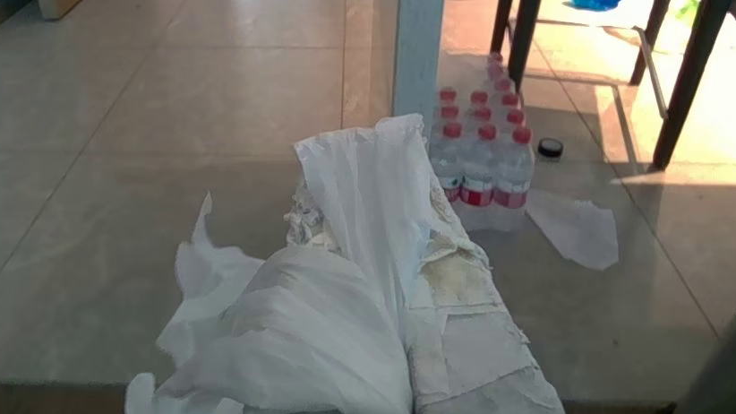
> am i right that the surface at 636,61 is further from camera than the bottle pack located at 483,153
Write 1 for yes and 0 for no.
1
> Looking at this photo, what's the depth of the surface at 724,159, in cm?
approx. 141.8 cm
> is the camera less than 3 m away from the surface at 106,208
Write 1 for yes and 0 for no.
1
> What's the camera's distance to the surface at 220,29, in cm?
approx. 195.2 cm
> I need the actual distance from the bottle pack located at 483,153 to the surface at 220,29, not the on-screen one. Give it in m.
approx. 1.252 m
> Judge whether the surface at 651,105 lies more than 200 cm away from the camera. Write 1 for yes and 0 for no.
0
